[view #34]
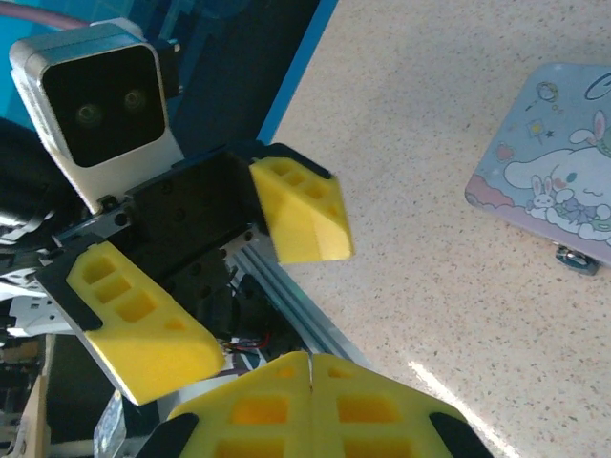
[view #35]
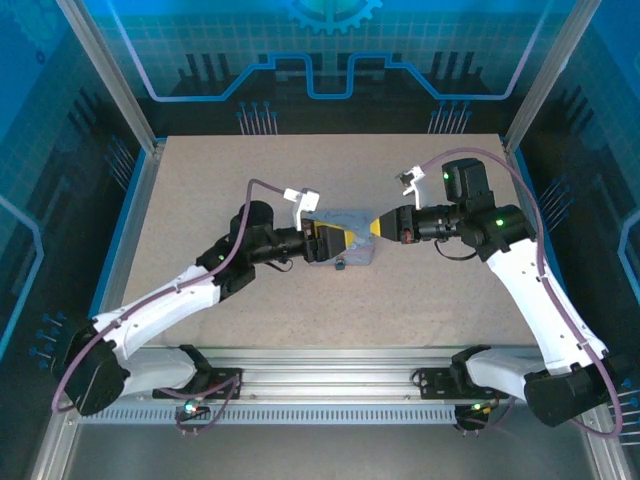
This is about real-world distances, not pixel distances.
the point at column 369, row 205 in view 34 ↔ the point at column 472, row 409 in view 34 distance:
268 millimetres
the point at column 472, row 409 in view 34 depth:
349 millimetres
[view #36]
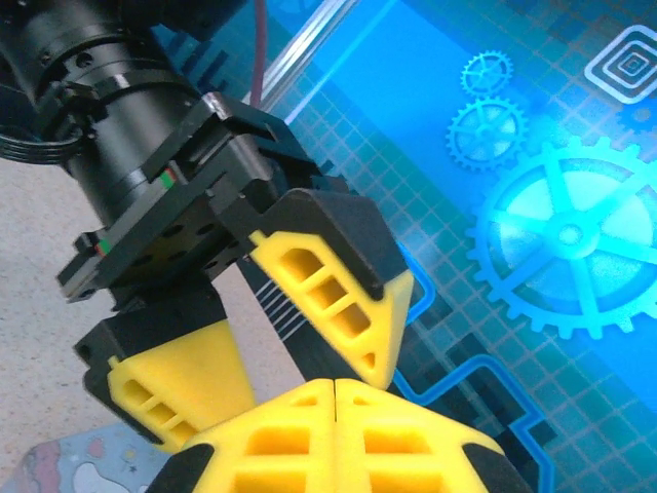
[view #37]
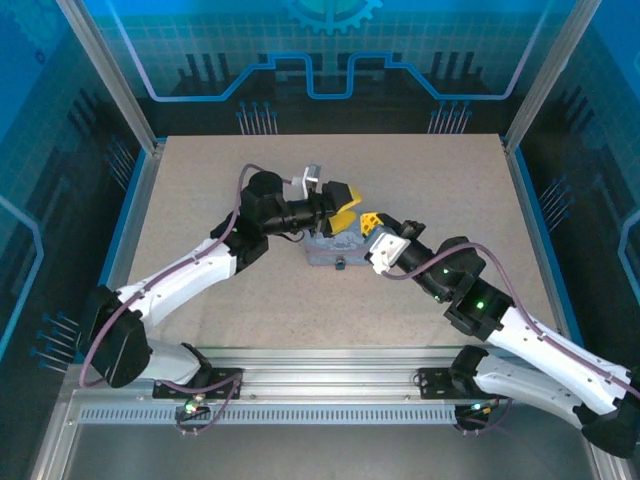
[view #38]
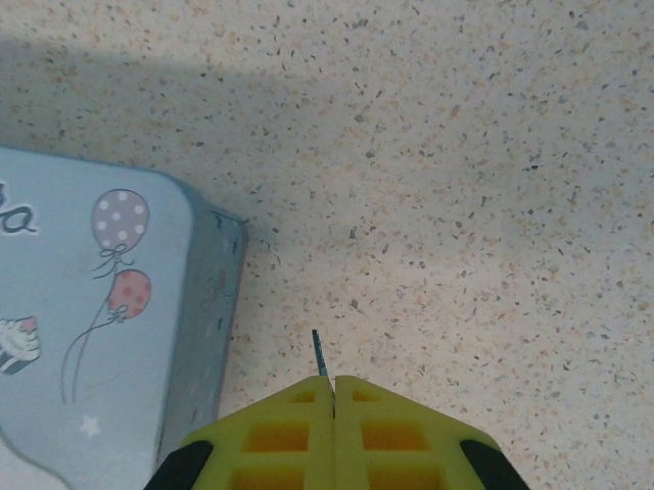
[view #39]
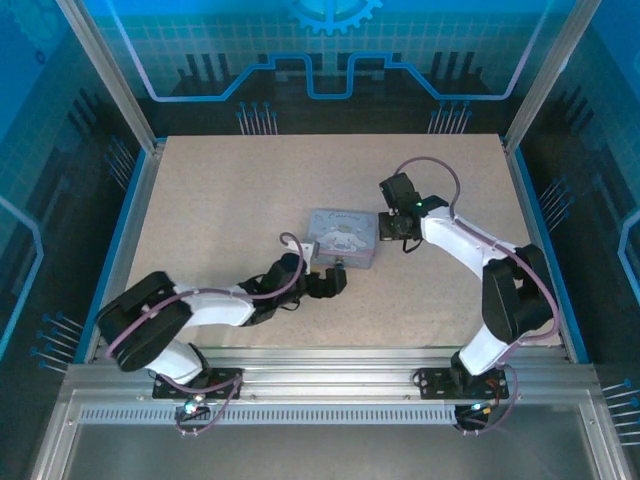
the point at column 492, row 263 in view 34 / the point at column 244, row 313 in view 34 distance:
356 millimetres
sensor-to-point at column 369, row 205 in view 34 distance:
509 millimetres
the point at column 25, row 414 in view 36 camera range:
368 millimetres
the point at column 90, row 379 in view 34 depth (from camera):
2019 millimetres
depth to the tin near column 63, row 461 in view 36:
296 millimetres
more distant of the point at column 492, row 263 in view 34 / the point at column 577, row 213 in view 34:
The point at column 492, row 263 in view 34
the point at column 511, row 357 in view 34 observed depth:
336 millimetres
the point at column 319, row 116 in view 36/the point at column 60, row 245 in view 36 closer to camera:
The point at column 60, row 245 in view 36
